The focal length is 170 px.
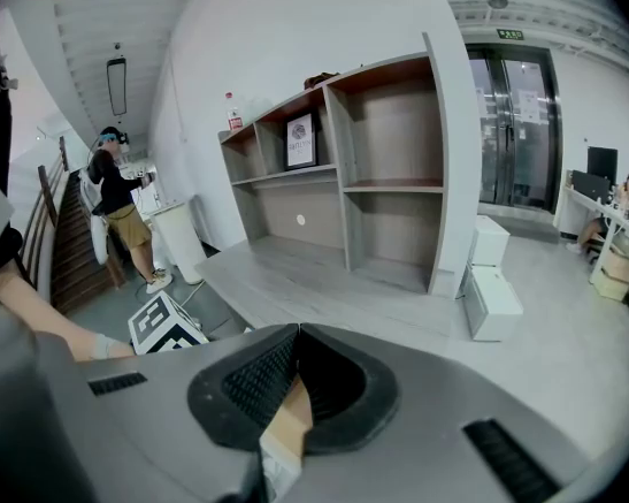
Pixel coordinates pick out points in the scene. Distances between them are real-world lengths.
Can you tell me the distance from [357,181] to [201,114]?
1.273m

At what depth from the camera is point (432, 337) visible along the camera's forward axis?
0.325 meters

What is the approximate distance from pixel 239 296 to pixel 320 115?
678mm

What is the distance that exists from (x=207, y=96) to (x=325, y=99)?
105.2 cm

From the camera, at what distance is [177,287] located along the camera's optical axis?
1423 millimetres

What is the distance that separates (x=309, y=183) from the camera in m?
0.666

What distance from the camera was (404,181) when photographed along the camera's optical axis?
42.4 cm

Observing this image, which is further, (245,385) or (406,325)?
(406,325)

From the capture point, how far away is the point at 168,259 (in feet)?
6.569

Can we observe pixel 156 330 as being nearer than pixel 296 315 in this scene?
Yes

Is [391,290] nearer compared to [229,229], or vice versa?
[391,290]

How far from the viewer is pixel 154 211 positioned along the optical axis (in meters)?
1.052

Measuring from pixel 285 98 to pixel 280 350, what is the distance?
30.61 inches

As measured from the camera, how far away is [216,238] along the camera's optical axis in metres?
1.715

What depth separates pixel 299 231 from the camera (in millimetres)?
841

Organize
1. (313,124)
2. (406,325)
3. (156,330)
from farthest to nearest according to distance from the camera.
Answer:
(313,124) → (406,325) → (156,330)

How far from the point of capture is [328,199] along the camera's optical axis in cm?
65.3

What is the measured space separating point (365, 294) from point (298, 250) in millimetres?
386

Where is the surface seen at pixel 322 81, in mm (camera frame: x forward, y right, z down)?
(331, 31, -433)

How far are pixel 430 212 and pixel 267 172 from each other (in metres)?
0.569

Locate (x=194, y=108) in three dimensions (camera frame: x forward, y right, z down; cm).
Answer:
(90.7, -90.7, -110.6)

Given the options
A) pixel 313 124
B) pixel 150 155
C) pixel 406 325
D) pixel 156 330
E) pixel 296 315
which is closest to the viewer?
pixel 156 330

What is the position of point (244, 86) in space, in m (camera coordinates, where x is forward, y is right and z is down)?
(0.584, -0.318, -0.786)
